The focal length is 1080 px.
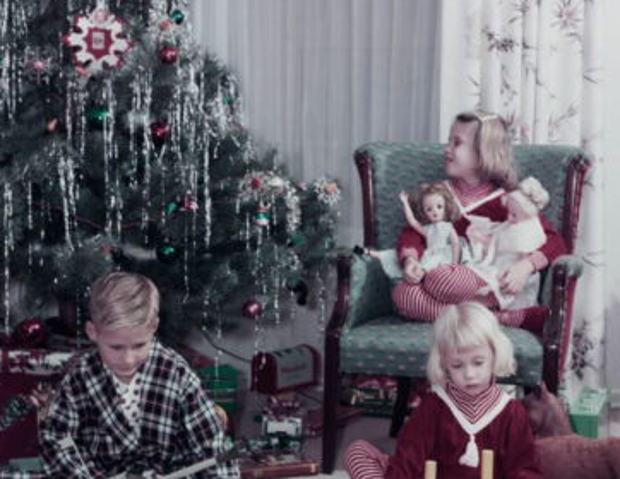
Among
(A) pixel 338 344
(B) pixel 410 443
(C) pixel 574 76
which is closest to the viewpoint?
(B) pixel 410 443

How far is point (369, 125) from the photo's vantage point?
16.3ft

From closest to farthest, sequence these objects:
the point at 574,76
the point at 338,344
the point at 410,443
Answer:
the point at 410,443
the point at 338,344
the point at 574,76

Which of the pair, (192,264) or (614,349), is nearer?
(192,264)

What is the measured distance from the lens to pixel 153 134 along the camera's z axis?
12.4ft

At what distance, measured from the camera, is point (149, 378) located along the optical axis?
112 inches

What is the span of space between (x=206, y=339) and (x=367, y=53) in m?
1.49

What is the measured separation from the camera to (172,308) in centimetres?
386

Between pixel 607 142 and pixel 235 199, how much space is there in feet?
5.72

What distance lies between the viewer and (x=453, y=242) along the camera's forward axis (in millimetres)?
3699

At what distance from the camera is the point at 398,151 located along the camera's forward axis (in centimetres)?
414

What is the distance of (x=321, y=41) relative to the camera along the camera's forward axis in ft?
16.3

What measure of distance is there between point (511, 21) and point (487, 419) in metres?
2.13

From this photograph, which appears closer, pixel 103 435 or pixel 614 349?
pixel 103 435

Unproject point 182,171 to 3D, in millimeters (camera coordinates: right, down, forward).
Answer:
(-450, -238, 3799)

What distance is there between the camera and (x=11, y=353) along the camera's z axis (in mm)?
3640

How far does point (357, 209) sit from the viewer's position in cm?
492

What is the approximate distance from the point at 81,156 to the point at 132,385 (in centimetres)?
117

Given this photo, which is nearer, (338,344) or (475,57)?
(338,344)

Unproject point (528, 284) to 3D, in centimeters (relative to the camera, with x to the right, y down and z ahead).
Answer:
(75, 16, 370)

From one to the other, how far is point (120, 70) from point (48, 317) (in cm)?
105

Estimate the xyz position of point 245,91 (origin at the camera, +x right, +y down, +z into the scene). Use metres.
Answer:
(-0.29, -0.68, 4.96)

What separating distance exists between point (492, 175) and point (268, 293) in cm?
92
